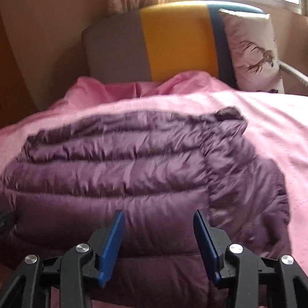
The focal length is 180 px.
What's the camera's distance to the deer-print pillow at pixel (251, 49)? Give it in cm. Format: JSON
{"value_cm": 73.1}
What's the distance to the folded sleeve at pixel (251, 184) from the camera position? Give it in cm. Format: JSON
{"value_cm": 15.7}
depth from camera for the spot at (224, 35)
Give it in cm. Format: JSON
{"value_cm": 79.2}
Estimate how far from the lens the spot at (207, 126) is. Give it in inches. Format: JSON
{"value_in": 9.4}
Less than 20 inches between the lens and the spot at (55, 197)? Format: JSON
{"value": true}
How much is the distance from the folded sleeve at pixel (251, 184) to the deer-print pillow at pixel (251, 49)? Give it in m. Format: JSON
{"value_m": 0.916}
